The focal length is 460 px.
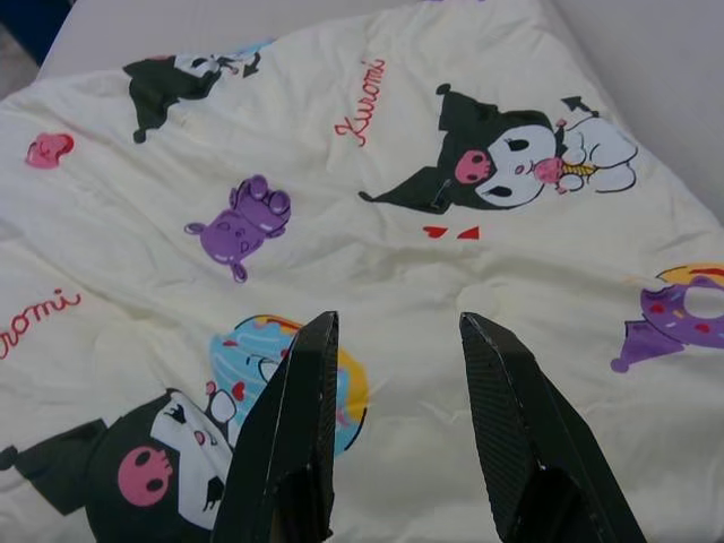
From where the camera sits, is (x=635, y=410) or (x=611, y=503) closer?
(x=611, y=503)

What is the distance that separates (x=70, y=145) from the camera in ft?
1.89

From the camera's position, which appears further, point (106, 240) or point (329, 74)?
point (329, 74)

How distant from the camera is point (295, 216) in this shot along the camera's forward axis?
467 millimetres

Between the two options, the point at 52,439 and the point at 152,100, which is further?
the point at 152,100

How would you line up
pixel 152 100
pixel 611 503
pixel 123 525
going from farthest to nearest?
pixel 152 100 → pixel 123 525 → pixel 611 503

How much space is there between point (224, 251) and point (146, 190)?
136mm

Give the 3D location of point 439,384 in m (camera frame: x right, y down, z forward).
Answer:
(0.059, 0.087, 0.356)

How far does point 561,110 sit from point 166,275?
1.447ft

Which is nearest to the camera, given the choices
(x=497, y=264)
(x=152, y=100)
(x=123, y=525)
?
(x=123, y=525)

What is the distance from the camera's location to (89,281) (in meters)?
0.46

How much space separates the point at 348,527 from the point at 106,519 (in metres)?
0.17

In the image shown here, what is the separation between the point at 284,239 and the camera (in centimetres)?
45.9

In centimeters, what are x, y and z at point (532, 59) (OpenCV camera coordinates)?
(20.3, -25.1, 55.9)

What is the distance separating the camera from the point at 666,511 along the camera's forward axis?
0.32m

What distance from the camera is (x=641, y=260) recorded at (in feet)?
1.28

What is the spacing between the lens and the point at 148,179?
0.53m

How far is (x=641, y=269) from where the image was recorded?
0.38 m

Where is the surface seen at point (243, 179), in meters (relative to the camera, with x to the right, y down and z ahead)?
(-0.127, -0.096, 0.504)

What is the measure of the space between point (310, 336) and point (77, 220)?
0.51 metres

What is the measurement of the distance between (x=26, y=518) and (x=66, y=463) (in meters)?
0.04

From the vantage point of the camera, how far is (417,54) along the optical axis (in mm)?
608

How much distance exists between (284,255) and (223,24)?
57.2 centimetres
